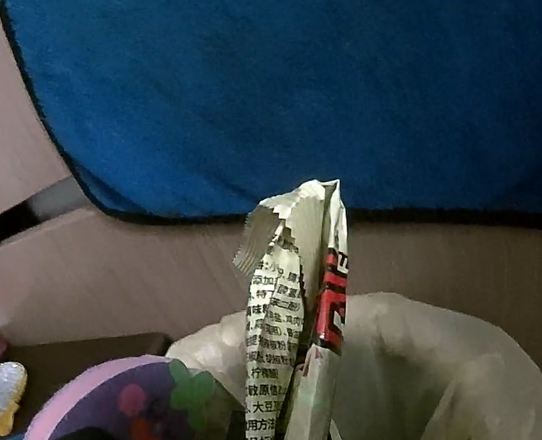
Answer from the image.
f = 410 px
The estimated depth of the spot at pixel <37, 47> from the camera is 19.0 centimetres.
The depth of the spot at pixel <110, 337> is 34.4 centimetres.
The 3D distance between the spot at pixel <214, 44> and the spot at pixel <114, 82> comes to 5.8 centimetres.
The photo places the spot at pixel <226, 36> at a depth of 16.9 centimetres.
